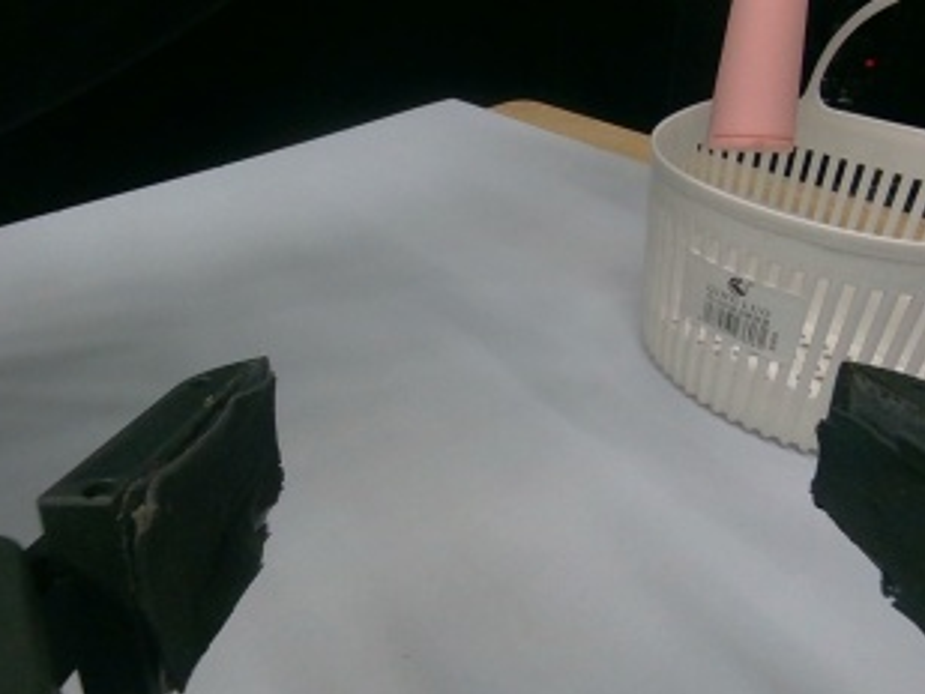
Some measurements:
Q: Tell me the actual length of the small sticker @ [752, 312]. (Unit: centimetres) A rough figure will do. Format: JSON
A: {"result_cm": 5}
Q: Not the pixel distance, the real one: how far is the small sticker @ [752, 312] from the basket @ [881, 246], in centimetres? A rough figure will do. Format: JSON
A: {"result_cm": 5}
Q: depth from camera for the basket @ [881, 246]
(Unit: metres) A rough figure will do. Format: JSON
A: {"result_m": 0.20}
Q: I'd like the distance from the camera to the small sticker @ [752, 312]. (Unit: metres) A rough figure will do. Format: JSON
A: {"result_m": 0.24}
